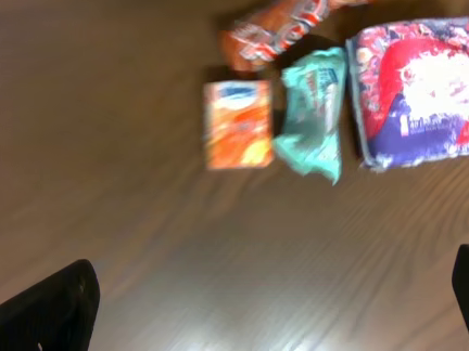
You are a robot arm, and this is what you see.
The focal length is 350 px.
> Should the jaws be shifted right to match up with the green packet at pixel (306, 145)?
Yes
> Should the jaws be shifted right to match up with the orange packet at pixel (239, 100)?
No
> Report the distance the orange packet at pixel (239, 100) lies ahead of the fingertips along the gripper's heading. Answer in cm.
~21.9 cm
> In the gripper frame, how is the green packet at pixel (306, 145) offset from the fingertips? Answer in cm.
Right by 3.2 cm, then down by 4.4 cm, then forward by 19.9 cm
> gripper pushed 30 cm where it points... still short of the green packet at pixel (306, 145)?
No
